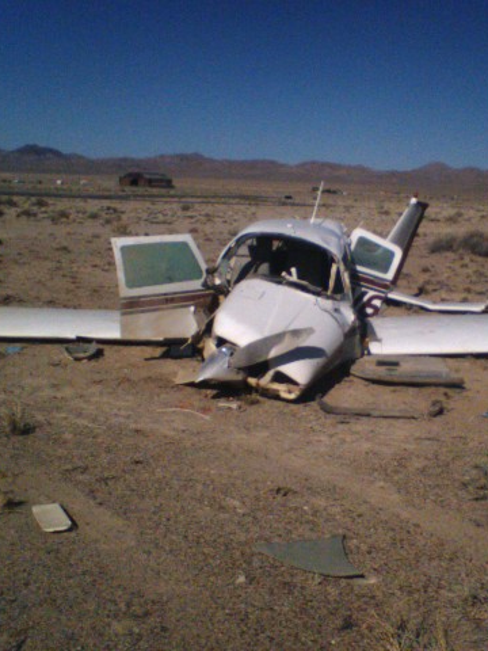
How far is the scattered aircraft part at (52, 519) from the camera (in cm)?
399.0
